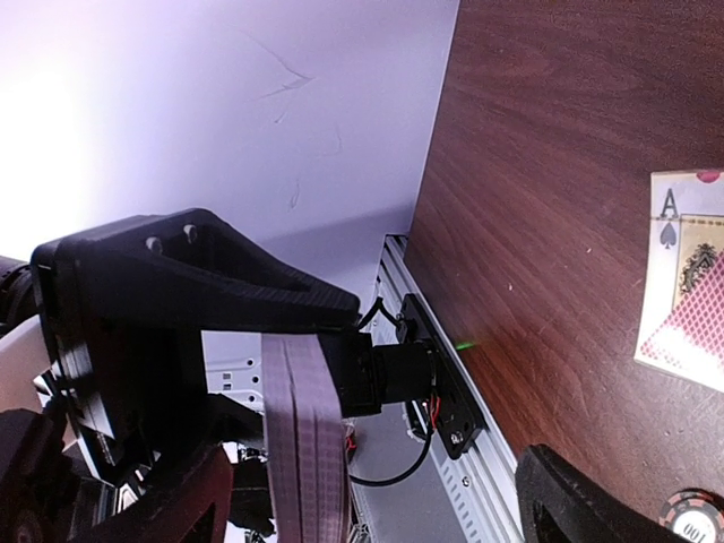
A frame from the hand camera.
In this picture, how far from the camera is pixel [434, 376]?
15.0 in
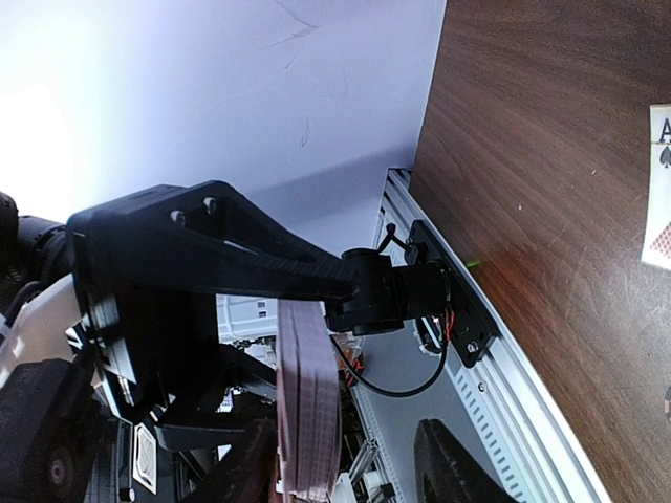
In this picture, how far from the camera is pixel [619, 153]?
7.1 in
